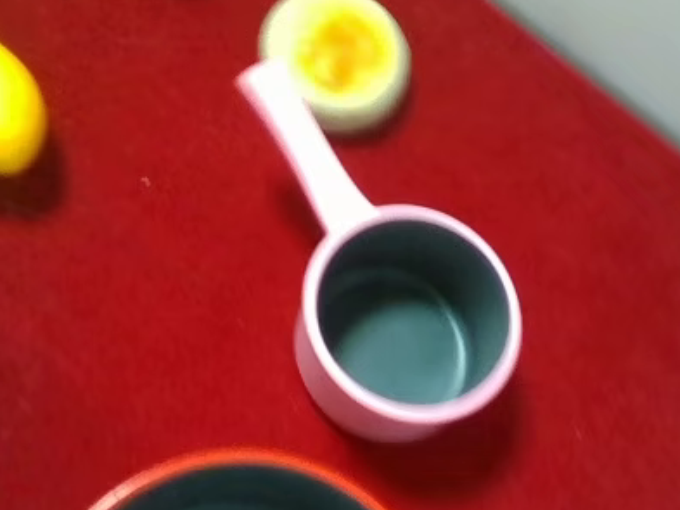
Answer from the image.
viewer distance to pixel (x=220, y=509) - 41 centimeters
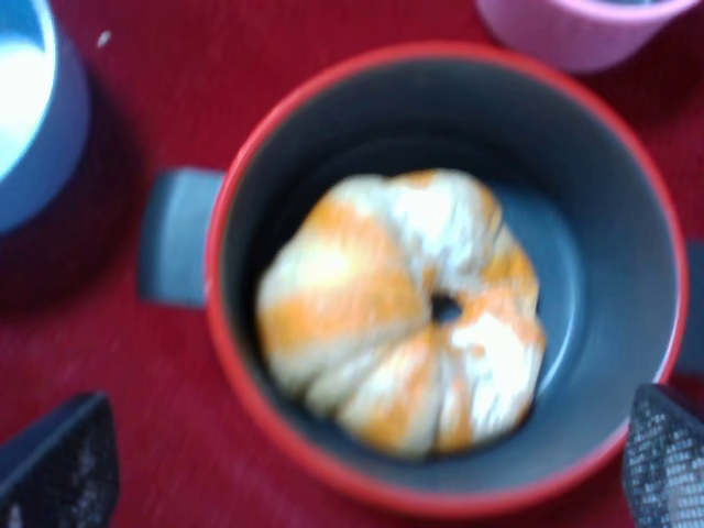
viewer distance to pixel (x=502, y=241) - 25 centimeters
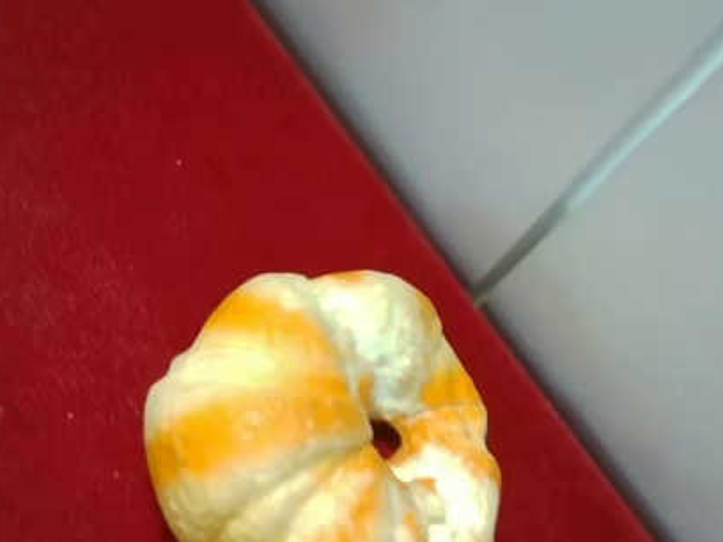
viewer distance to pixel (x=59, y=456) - 31 centimeters
